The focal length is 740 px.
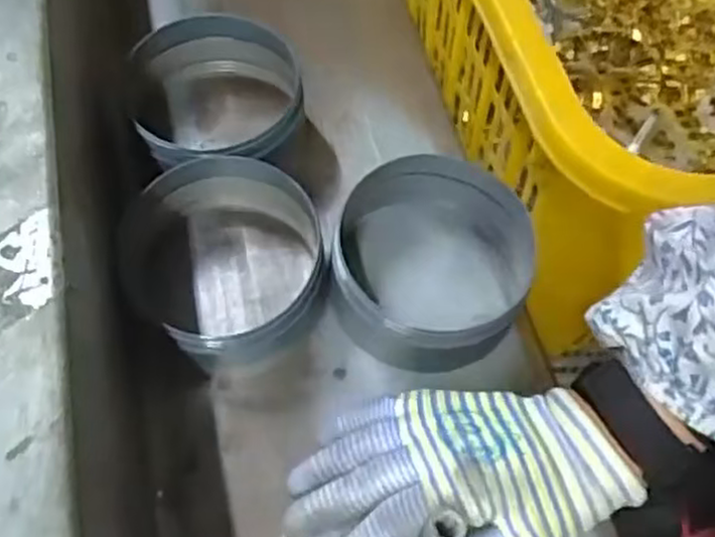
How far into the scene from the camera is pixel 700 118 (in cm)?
95.6

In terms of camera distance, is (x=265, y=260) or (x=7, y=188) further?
(x=265, y=260)

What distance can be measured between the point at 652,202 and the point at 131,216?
0.331 meters

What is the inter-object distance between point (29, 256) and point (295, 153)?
29.6 centimetres

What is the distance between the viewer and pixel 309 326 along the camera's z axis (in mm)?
512

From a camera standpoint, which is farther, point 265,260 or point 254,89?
point 254,89

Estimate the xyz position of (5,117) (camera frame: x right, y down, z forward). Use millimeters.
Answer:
(-183, -78, 369)

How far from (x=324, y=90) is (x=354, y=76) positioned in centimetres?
4.8

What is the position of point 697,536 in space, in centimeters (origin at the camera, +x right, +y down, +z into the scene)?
(26.4, 20.9, 60.1)

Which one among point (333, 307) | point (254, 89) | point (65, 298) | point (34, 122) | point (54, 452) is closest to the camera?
point (54, 452)

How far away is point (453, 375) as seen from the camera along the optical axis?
1.696ft

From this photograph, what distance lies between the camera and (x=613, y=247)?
1.906 ft

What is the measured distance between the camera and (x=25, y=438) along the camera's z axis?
0.294 m

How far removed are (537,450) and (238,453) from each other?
212 mm

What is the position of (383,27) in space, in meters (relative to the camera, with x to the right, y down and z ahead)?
(0.025, -0.236, 0.715)

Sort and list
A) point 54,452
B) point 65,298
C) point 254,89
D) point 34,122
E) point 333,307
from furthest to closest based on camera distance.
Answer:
point 254,89 → point 333,307 → point 34,122 → point 65,298 → point 54,452

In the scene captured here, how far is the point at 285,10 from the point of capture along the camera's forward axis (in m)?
0.677

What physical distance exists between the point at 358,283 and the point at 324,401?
0.087m

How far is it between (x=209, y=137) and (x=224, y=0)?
16.8cm

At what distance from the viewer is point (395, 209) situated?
52.9 cm

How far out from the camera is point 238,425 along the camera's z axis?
0.485 metres

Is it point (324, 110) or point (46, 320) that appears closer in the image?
point (46, 320)

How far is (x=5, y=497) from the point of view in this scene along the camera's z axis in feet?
0.931
